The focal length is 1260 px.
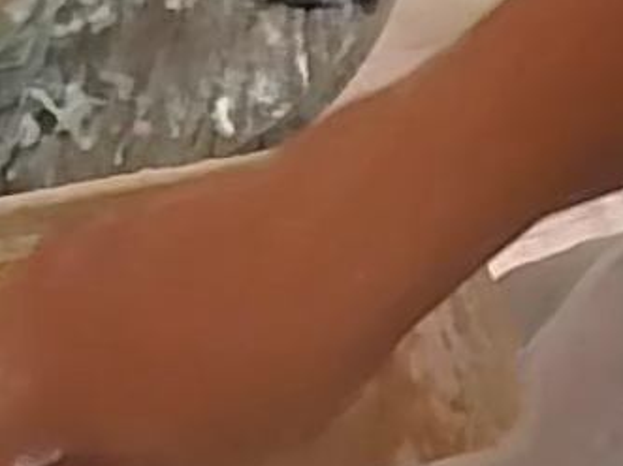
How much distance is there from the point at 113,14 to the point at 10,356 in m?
0.58

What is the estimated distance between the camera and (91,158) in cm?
78.4

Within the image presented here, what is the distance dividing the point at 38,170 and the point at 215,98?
4.79 inches

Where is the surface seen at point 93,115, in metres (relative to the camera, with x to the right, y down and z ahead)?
(-0.140, -0.076, 0.800)

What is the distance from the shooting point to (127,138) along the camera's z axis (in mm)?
791

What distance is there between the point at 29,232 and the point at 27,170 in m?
0.42

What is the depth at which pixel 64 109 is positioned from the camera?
0.80 m

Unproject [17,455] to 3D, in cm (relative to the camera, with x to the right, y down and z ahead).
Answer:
(-7.1, 5.4, 30.4)

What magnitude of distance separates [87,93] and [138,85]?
0.03m

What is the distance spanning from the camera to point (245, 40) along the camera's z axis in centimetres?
82.8

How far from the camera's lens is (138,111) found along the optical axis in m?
0.80

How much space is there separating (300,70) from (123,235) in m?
0.54

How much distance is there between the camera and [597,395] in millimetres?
396

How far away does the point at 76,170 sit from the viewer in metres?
0.78

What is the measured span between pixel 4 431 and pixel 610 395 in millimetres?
186

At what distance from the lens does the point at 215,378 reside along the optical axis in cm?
29.3

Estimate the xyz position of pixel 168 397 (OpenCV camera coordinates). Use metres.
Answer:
(-0.033, 0.038, 0.293)

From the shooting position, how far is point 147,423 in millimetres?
295
